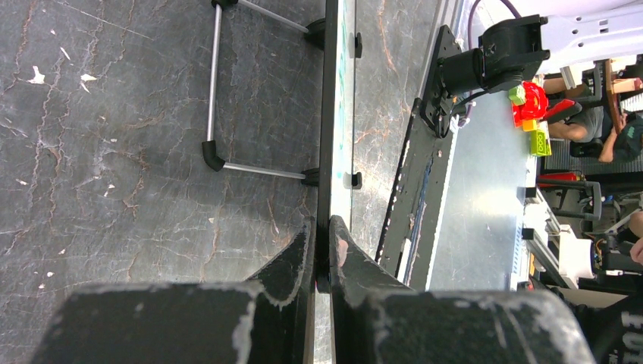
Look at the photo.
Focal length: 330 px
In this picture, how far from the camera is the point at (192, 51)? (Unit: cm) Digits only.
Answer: 26.4
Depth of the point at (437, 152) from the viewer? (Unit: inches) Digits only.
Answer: 20.7
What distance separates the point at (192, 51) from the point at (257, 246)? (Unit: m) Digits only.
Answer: 0.172
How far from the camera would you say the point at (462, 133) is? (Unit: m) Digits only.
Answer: 0.601
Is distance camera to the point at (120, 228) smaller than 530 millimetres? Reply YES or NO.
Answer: YES.
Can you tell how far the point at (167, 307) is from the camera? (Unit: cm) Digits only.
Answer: 3.5
